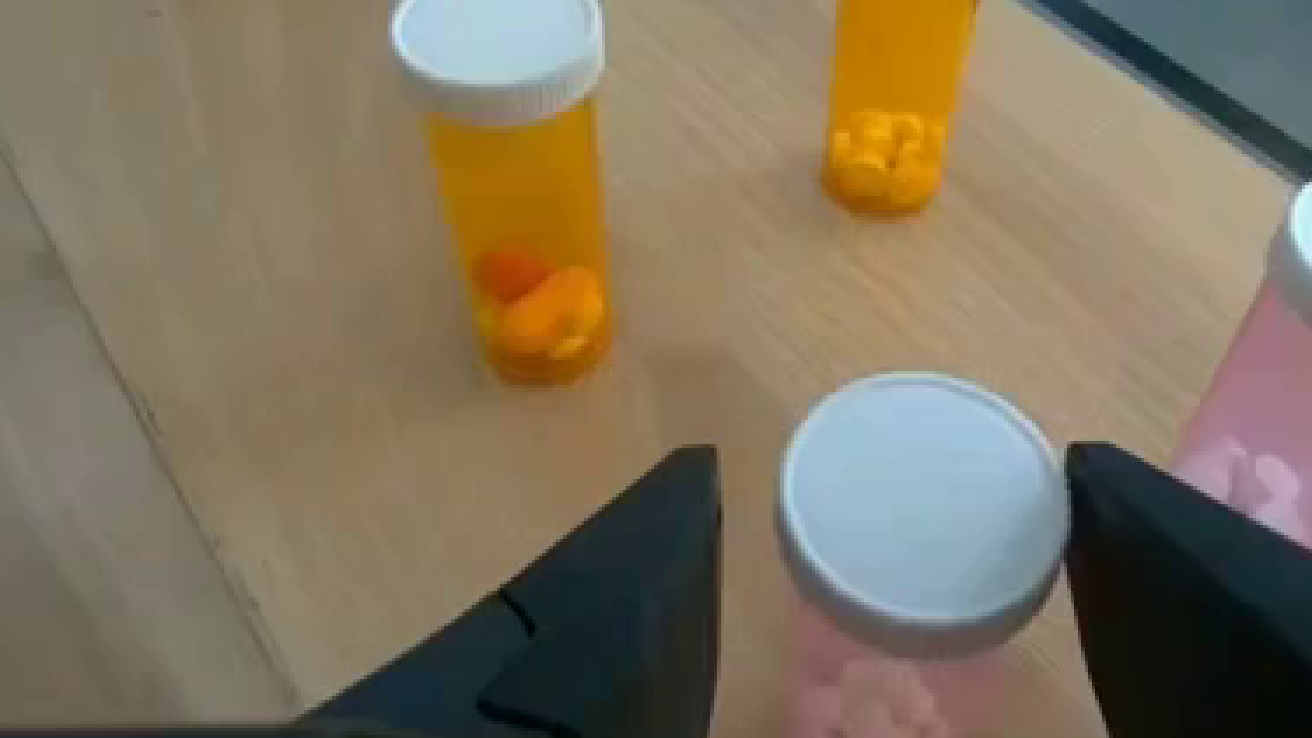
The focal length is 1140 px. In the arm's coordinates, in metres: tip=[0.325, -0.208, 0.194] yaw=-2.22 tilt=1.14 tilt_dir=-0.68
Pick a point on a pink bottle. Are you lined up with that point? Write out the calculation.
Pink bottle: pixel (911, 662)
Spot straight below the gripper: (912, 486)
Error right in the picture ≈ -0.001 m
Error up in the picture ≈ -0.017 m
Picture right, in the arm's axes = (cos(yaw), sin(yaw)) = (cos(-2.22), sin(-2.22)) = (-0.605, -0.797)
Picture up, in the arm's axes = (-sin(yaw), cos(yaw)) = (0.797, -0.605)
Move = error right · picture right + error up · picture up = -0.001 · (-0.605, -0.797) + (-0.017) · (0.797, -0.605) = (-0.013, 0.011) m
Target = tip + move = (0.325, -0.208) + (-0.013, 0.011) = (0.312, -0.197) m
Length of the move = √((-0.013)² + 0.011²) = 0.017 m
Lined up (within 0.02 m)? 0.017 < 0.02, so yes
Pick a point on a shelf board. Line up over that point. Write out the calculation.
Shelf board: pixel (187, 365)
Spot straight below the gripper: (912, 486)
Error right in the picture ≈ -0.106 m
Error up in the picture ≈ 0.055 m
Picture right, in the arm's axes = (cos(yaw), sin(yaw)) = (cos(-2.22), sin(-2.22)) = (-0.605, -0.797)
Picture up, in the arm's axes = (-sin(yaw), cos(yaw)) = (0.797, -0.605)
Move = error right · picture right + error up · picture up = -0.106 · (-0.605, -0.797) + 0.055 · (0.797, -0.605) = (0.108, 0.051) m
Target = tip + move = (0.325, -0.208) + (0.108, 0.051) = (0.433, -0.157) m
Length of the move = √(0.108² + 0.051²) = 0.119 m
Lined up already (within 0.02 m)? 0.119 ≥ 0.02, so no
